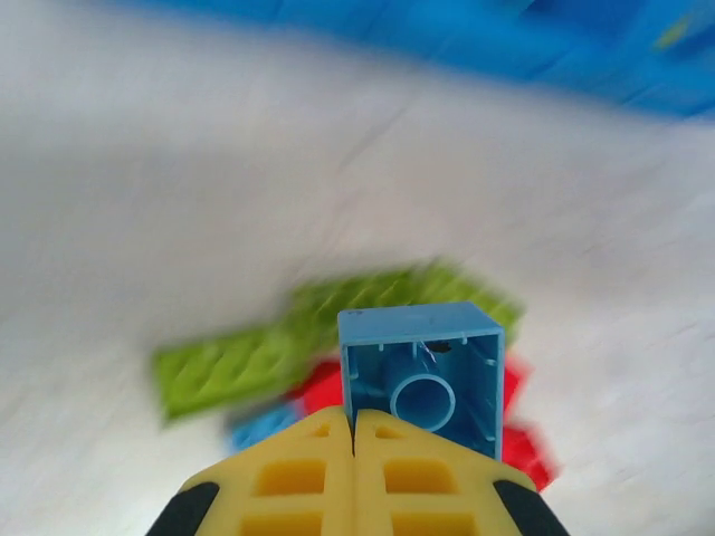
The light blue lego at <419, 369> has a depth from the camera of 3.6 in.
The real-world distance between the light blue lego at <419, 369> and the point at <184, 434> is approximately 5.6 in.
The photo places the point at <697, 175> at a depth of 14.4 in.
